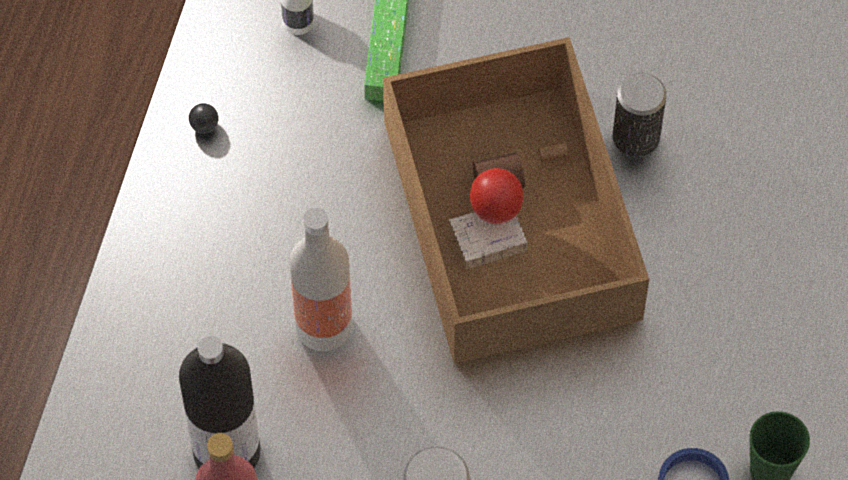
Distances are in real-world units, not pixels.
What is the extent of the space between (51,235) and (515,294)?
3.553 ft

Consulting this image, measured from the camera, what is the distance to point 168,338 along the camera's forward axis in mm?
3657

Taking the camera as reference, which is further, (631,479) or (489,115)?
(489,115)

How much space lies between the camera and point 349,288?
139.80 inches

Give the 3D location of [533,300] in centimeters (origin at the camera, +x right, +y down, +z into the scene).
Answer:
(14.1, 7.8, 354.8)

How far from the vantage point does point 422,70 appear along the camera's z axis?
3.710 meters

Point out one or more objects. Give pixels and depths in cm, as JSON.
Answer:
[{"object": "bottle", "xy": [219, 399], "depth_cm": 334.9}]

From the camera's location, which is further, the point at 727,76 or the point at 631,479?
the point at 727,76

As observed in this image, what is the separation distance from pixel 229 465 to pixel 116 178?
4.360 ft

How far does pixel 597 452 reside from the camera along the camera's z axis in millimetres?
3579

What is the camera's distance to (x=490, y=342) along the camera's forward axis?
3.608 metres

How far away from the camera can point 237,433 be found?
3440 millimetres

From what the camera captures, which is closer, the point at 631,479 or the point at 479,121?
the point at 631,479

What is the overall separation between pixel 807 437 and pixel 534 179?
0.551 m

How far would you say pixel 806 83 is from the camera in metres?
3.839

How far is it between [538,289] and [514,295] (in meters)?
0.033

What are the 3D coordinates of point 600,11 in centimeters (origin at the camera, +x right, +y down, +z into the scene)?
(24.9, -32.3, 389.5)

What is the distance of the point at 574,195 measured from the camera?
12.314 feet
